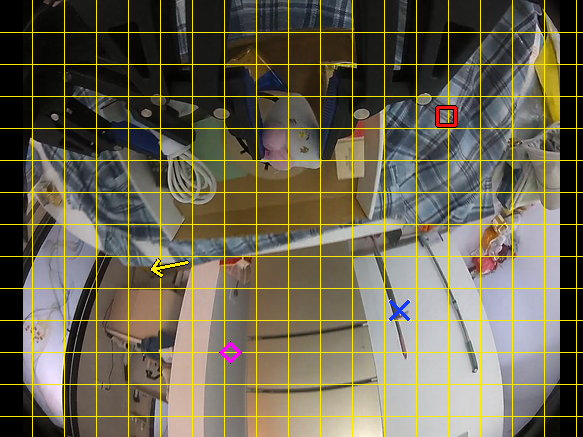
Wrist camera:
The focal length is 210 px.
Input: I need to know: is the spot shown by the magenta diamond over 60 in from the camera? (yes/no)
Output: No.
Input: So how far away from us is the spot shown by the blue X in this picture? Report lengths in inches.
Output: ~46.6 in.
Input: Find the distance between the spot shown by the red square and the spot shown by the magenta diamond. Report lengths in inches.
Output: ~55.0 in.
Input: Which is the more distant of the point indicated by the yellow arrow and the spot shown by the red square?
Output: The point indicated by the yellow arrow.
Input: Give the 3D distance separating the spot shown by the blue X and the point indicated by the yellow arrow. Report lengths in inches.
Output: ~86.0 in.
